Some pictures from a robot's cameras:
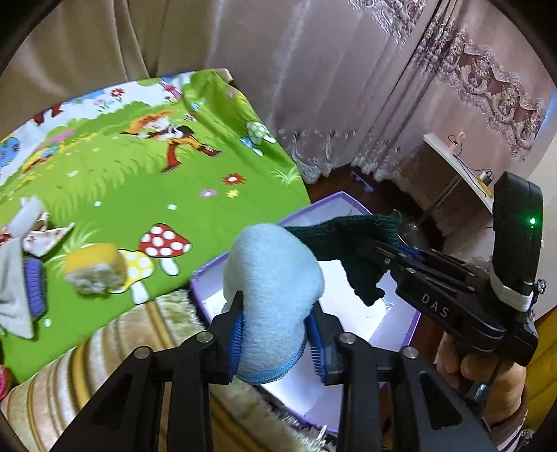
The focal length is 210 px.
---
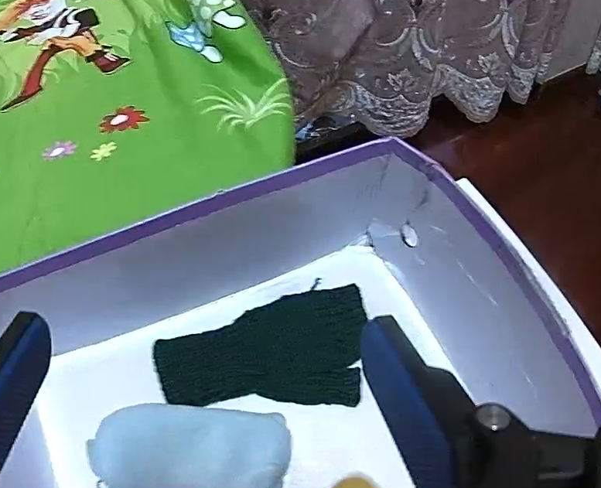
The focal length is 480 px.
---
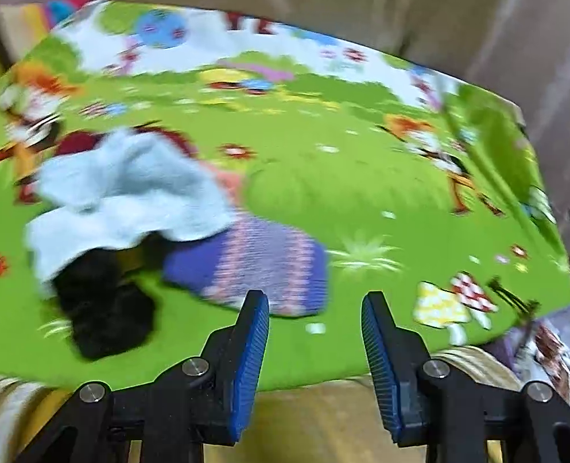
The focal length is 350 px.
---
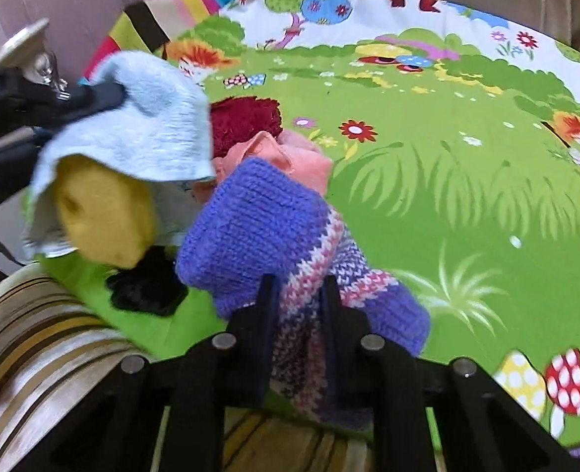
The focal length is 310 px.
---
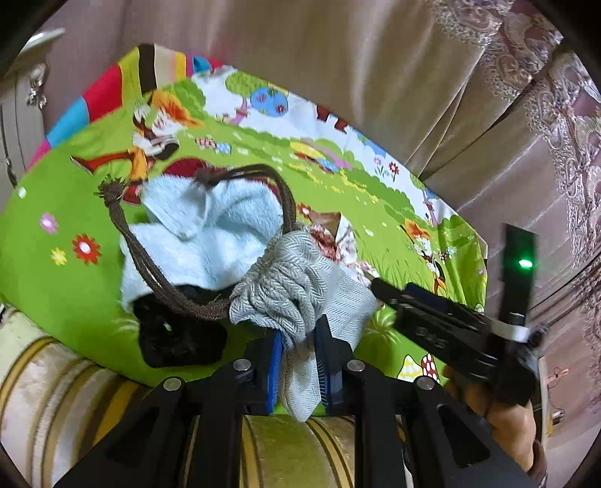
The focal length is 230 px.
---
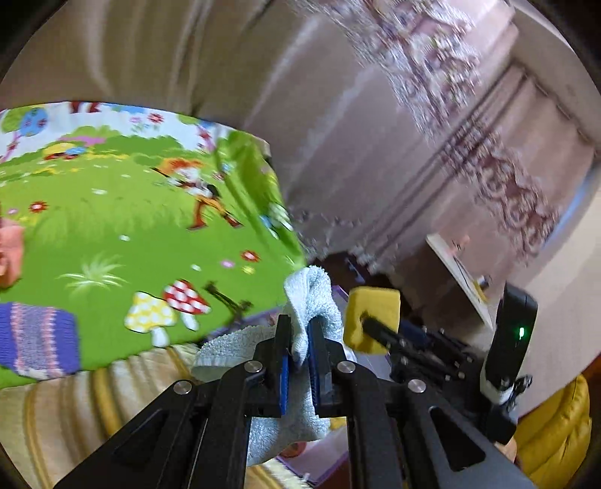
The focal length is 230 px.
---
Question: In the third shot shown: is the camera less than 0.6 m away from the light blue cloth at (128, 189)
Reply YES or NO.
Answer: YES.

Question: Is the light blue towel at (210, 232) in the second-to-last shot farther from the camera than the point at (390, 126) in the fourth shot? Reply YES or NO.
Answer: NO.

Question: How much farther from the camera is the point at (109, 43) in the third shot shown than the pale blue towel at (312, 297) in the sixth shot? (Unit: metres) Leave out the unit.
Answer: 0.393

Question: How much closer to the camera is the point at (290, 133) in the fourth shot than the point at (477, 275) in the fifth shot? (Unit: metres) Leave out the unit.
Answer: 0.174

